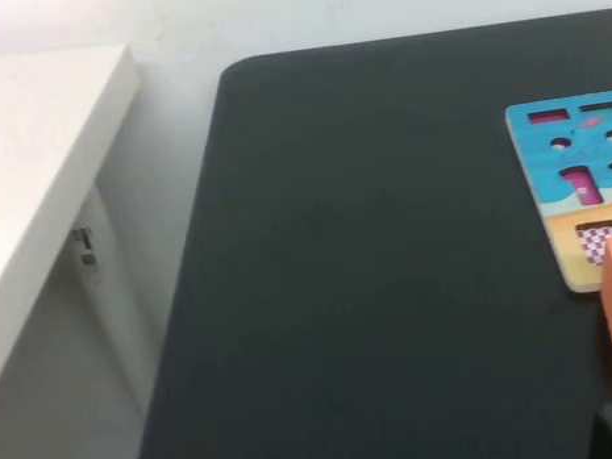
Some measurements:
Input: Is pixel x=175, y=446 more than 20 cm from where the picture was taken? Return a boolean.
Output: True
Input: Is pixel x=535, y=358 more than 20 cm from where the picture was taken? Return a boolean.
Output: True
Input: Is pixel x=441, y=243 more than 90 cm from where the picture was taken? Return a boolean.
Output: False
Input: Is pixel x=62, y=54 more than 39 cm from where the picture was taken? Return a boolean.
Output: True
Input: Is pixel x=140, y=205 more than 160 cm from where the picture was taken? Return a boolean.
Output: False
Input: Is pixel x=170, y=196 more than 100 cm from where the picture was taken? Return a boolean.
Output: False
